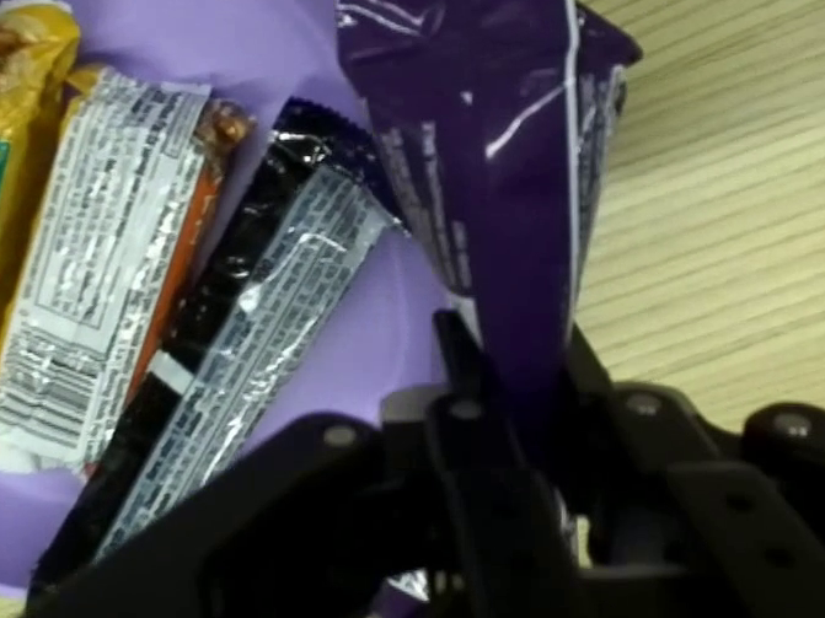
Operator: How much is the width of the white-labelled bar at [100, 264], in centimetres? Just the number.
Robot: 3.8
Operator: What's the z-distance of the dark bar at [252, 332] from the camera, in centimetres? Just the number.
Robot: 23.3
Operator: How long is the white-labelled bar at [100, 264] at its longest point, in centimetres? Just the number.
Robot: 10.9
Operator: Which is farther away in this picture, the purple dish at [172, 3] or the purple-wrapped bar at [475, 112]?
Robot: purple dish
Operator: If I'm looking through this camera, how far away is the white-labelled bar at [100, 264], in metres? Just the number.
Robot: 0.226
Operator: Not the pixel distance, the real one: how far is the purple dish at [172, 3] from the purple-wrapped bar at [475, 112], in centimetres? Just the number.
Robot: 13.3
